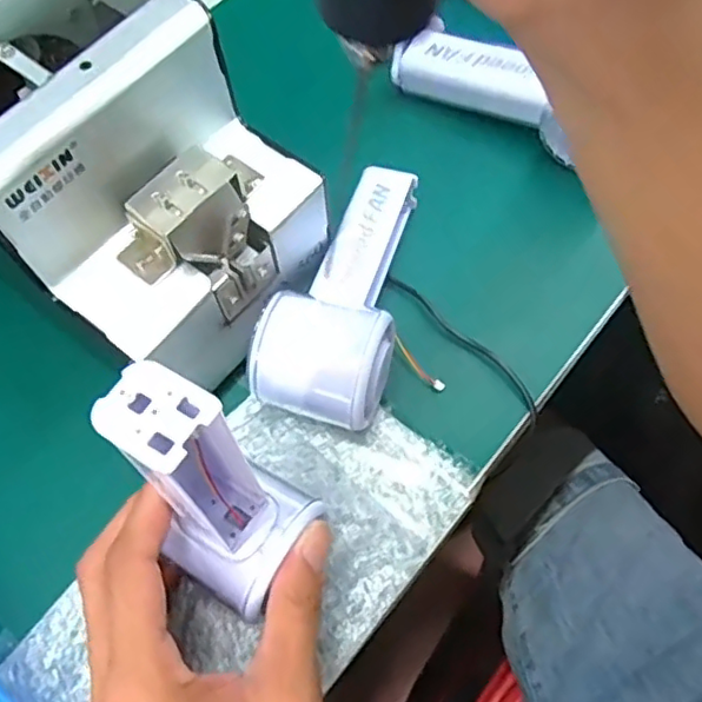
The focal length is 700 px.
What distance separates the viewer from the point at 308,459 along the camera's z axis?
1.135 feet

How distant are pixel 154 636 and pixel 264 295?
16.6 centimetres

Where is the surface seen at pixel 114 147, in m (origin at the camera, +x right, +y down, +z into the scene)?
(-0.103, -0.089, 0.304)

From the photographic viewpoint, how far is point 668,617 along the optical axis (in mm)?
490

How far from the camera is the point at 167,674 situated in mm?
239

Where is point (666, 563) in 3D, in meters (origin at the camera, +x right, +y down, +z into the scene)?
(0.235, 0.159, 0.520)

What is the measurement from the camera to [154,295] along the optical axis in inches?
11.95

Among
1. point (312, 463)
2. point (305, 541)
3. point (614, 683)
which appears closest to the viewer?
point (305, 541)

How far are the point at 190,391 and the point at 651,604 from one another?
429 millimetres

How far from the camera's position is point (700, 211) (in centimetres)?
20.7

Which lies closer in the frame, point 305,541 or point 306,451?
point 305,541

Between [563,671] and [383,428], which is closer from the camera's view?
[383,428]

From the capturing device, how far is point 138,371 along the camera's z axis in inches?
8.15

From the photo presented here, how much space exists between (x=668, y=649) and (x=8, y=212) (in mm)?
482

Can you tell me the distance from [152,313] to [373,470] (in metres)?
0.129

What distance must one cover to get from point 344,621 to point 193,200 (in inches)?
7.67

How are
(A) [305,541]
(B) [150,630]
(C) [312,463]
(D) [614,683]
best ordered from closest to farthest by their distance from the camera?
(B) [150,630] < (A) [305,541] < (C) [312,463] < (D) [614,683]

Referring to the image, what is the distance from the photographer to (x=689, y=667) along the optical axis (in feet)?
1.535

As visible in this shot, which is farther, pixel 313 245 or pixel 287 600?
pixel 313 245

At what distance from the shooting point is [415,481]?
0.340 m

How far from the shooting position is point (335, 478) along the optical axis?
340 millimetres

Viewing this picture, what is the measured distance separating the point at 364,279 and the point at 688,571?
360 mm

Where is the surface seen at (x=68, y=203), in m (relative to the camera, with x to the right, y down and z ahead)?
(-0.124, -0.065, 0.306)
